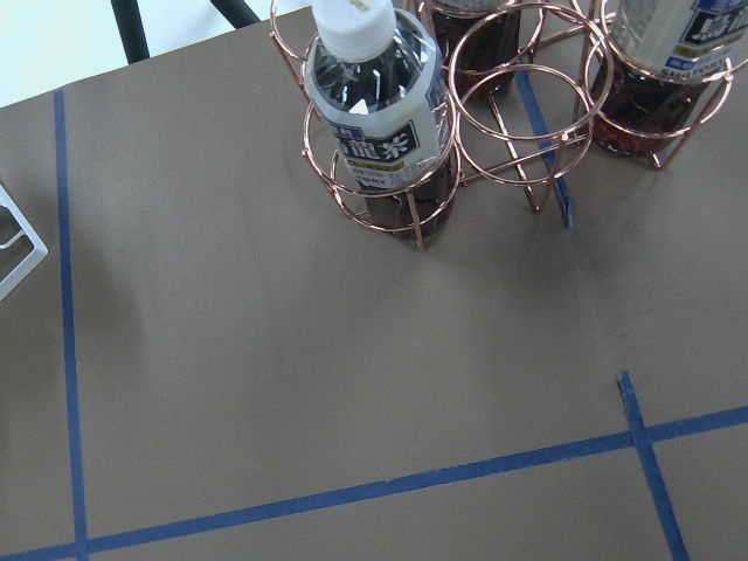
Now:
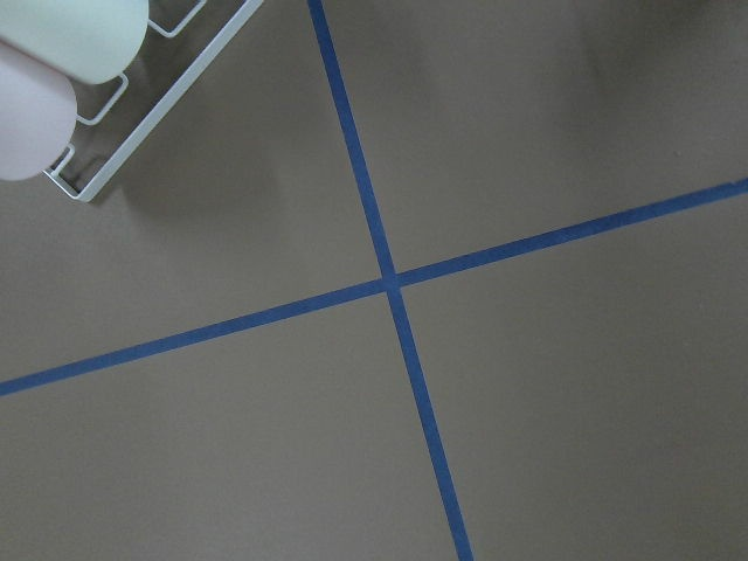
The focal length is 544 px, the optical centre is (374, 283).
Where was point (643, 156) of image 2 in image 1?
[311, 446]
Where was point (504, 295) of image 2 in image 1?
out of view
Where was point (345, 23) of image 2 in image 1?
[85, 301]
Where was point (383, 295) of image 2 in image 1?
[74, 558]
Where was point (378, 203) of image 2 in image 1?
[83, 468]
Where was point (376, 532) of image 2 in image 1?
out of view
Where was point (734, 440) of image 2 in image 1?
out of view
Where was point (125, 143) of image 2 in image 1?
out of view
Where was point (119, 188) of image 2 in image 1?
out of view
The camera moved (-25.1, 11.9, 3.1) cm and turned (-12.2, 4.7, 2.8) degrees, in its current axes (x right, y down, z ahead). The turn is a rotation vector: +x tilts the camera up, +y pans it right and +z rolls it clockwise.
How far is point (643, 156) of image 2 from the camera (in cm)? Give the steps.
Match in image 1: (311, 446)
Lens distortion: small
Corrected for the turn = (311, 446) rotated by (12.2, -4.7, -2.8) degrees = (274, 331)
Parallax in x = 274 - 643 = -369 px
Pixels from centre = 274 - 374 = -100 px
Depth = (focal length * move right - pixels from centre * move ahead) / parallax = (544 * (-25.1) - (-100) * 3.1) / (-369) = (-13654.4 - (-310)) / (-369) = -13344.4 / (-369) = 36.2 cm
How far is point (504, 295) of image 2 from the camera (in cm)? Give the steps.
Match in image 1: out of view, so can't triangulate
Depth ≈ 36.9 cm
